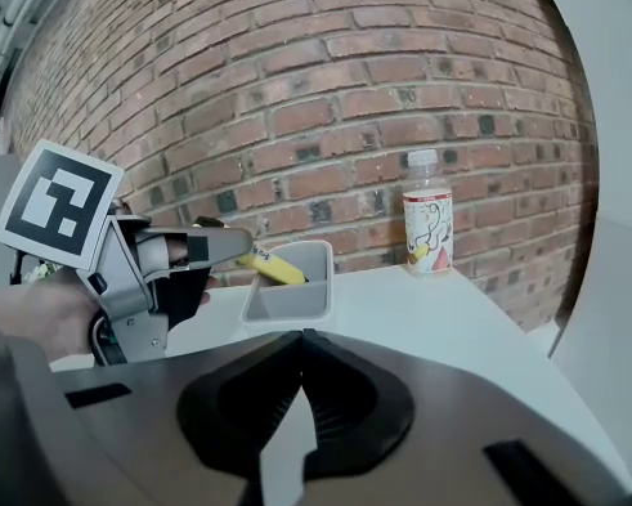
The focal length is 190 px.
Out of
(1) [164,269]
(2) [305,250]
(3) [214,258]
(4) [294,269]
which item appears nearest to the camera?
(1) [164,269]

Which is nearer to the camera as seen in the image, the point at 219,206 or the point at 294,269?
the point at 294,269

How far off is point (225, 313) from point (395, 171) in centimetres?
37.6

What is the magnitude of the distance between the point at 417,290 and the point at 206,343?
0.300m

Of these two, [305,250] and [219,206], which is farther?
[219,206]

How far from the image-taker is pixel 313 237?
0.361 meters

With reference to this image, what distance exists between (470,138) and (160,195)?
64.6 cm

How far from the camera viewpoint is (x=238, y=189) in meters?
0.335

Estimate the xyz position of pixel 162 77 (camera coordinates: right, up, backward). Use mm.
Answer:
(-323, 366, -246)

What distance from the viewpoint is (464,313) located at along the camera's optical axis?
193mm

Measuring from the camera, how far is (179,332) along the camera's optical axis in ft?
0.859

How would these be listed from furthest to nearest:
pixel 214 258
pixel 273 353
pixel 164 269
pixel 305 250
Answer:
pixel 305 250 > pixel 214 258 > pixel 164 269 > pixel 273 353

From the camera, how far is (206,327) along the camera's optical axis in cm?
26.8

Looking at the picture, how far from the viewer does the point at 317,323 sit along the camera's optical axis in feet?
0.533

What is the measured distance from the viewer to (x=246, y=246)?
0.176m

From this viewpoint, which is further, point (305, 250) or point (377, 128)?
point (377, 128)

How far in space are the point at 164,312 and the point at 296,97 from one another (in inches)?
14.10

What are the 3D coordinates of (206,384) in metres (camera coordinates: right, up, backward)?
(-0.036, -0.046, -0.055)

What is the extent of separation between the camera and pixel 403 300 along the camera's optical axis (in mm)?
246

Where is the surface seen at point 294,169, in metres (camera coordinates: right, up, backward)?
(-0.037, 0.145, -0.318)

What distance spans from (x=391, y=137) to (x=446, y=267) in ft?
0.749

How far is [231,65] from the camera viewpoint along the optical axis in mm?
246

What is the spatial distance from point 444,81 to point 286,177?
13.68 inches
